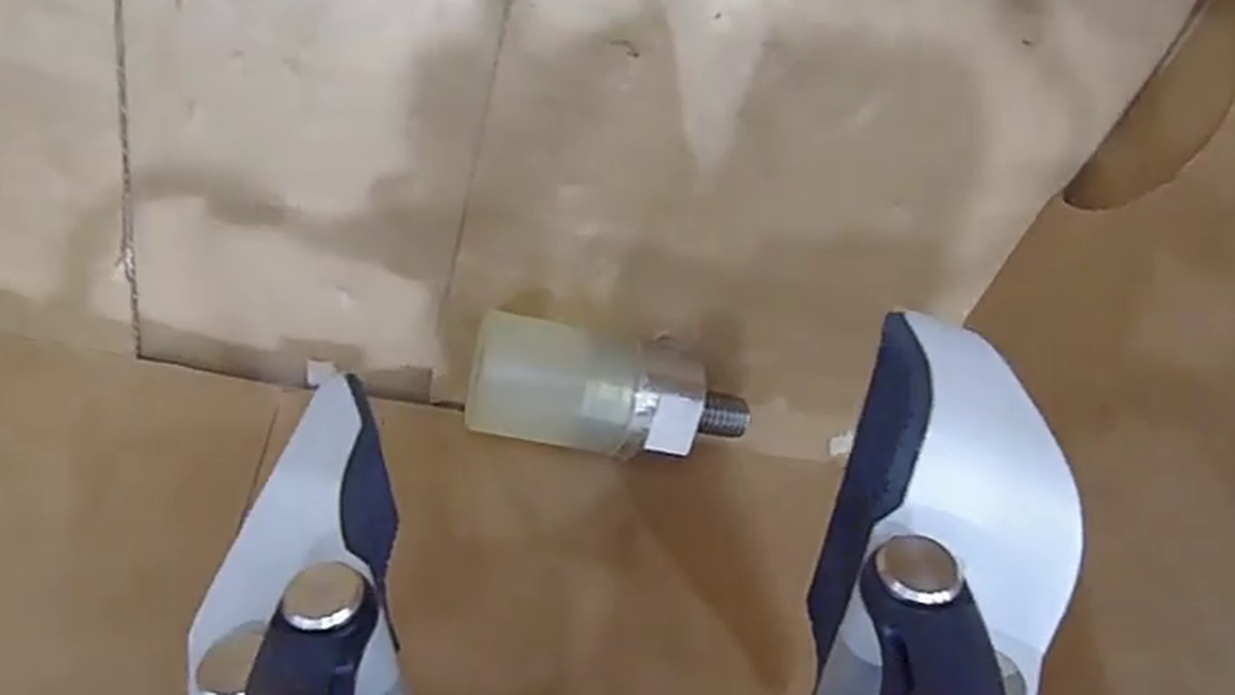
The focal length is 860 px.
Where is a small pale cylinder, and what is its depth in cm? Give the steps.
Pixel: (562, 393)
Edges: (471, 367), (746, 425)
Apparent size = √((746 − 471)² + (425 − 367)²) = 281 px
Actual size ≈ 6.1 cm
Depth = focal length × actual size ÷ apparent size = 860 × 6.1 ÷ 281 = 18.7 cm
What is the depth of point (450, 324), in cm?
17.3
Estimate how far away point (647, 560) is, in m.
0.17
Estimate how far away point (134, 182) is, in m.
0.15
